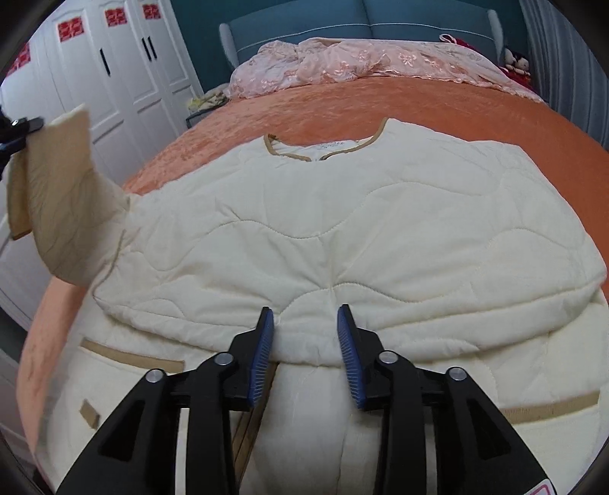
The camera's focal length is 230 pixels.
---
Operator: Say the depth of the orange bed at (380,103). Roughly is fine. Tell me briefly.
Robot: Its depth is about 46 cm.
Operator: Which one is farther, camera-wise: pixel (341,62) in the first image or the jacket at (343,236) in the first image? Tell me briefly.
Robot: It would be pixel (341,62) in the first image.
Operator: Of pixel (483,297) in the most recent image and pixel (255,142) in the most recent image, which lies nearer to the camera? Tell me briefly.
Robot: That's pixel (483,297) in the most recent image.
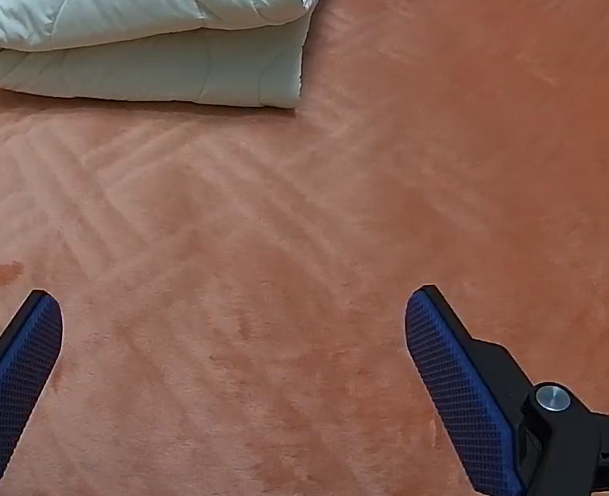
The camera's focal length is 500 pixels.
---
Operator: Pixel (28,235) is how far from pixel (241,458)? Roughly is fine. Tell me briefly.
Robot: Straight line: 17 cm.
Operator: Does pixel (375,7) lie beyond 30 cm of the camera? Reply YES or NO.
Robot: YES
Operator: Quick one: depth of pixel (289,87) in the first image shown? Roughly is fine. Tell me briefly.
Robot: Close to 93 cm.
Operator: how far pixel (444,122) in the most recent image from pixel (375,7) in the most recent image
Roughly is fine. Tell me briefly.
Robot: I get 18 cm.
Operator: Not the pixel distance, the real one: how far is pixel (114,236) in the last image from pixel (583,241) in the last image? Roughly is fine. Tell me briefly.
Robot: About 29 cm.
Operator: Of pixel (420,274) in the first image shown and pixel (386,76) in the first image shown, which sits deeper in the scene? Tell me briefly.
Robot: pixel (386,76) in the first image shown
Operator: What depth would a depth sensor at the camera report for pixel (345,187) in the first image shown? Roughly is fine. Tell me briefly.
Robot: Around 18 cm.
